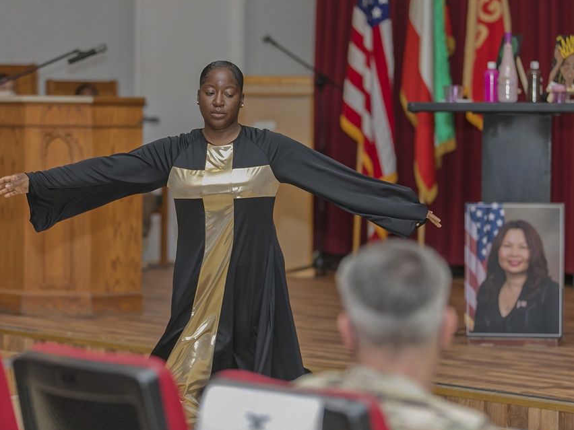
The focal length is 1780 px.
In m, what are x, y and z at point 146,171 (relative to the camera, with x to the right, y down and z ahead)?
(-0.53, -0.16, 6.70)

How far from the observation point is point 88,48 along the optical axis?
16306 millimetres

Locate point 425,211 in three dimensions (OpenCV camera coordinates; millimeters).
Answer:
(532, -13, 6848)

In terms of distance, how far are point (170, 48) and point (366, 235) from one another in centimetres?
223

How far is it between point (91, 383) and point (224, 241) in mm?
3524

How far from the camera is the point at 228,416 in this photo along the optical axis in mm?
2784

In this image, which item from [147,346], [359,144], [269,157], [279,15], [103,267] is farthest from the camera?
[279,15]

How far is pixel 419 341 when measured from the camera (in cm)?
263

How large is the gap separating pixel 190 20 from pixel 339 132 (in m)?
1.53

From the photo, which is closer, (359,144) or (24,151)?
(24,151)

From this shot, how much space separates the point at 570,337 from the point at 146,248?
5.74 m

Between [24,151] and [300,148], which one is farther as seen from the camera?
[24,151]

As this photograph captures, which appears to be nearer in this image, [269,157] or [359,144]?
[269,157]

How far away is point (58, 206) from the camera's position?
708 cm

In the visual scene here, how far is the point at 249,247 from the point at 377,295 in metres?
4.08

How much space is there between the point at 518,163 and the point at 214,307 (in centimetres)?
285

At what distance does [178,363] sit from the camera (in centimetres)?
674

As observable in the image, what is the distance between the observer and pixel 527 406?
23.6ft

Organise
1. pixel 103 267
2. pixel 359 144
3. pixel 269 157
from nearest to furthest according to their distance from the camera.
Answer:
pixel 269 157, pixel 103 267, pixel 359 144

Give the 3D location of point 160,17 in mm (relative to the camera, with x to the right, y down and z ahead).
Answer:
(-1036, -1611, 14515)

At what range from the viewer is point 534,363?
8.30 m

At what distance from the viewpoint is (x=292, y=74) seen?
1539 centimetres

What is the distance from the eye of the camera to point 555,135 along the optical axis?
1263cm
